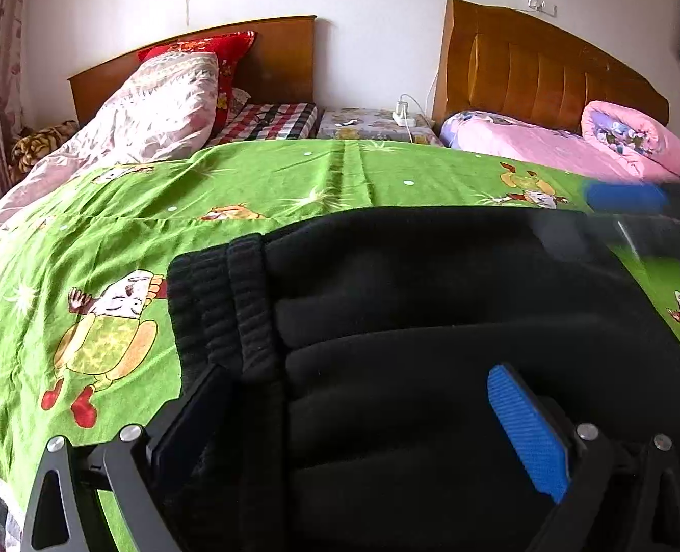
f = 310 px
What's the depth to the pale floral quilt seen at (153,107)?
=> 87.4 cm.
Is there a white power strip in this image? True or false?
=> True.
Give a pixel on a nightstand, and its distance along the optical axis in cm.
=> (362,122), 118.6 cm
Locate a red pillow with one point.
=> (219,54)
